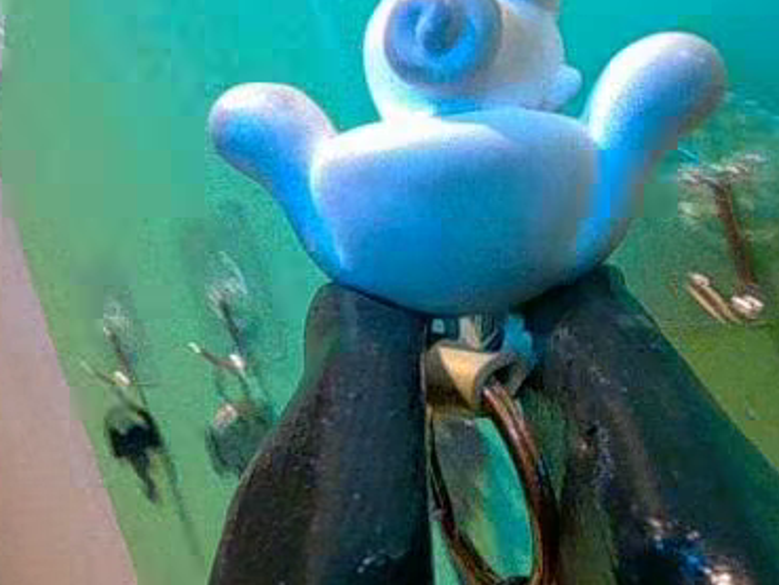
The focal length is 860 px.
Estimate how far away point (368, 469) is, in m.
0.066
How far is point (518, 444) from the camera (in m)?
0.084
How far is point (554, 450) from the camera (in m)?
0.081
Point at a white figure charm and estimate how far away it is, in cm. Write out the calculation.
Location: (476, 199)
Edge pixels: (381, 3), (604, 256)
Size in pixels = √((604 − 381)² + (256 − 3)²) = 337 px
Physical size ≈ 3.5 cm
Depth = focal length × physical size ÷ size in pixels = 860 × 3.5 ÷ 337 = 8.9 cm
